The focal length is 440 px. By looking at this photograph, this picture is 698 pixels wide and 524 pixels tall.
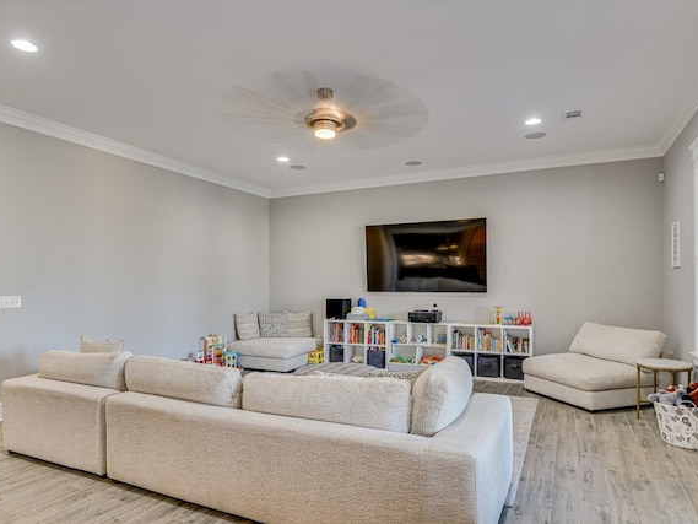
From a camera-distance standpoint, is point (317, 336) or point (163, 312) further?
point (317, 336)

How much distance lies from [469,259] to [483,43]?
3.48m

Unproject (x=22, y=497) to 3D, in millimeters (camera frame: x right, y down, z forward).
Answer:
(-1939, 1401, 2666)

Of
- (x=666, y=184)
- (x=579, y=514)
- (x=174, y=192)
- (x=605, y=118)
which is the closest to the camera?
(x=579, y=514)

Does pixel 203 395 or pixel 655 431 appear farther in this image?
pixel 655 431

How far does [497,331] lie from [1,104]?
5727mm

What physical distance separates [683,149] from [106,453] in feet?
17.7

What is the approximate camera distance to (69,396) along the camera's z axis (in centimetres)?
291

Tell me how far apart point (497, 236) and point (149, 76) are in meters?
4.42

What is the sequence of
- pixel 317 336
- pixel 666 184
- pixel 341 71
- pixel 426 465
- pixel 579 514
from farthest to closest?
pixel 317 336, pixel 666 184, pixel 341 71, pixel 579 514, pixel 426 465

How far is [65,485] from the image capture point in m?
2.82

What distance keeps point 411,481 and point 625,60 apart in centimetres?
304

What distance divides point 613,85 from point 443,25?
167 centimetres

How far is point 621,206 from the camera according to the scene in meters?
5.19

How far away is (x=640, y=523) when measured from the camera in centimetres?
232

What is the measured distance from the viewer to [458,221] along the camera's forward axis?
594 centimetres

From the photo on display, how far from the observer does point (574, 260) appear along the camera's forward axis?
5423 millimetres

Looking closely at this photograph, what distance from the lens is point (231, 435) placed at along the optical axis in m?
2.30

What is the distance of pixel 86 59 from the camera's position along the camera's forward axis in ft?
9.99

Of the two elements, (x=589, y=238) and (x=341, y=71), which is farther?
(x=589, y=238)

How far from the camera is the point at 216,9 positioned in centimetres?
248

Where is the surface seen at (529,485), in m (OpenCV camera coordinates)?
(1.14, 1.41, 2.76)

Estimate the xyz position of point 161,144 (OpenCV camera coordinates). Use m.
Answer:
(-2.07, -1.30, 4.90)
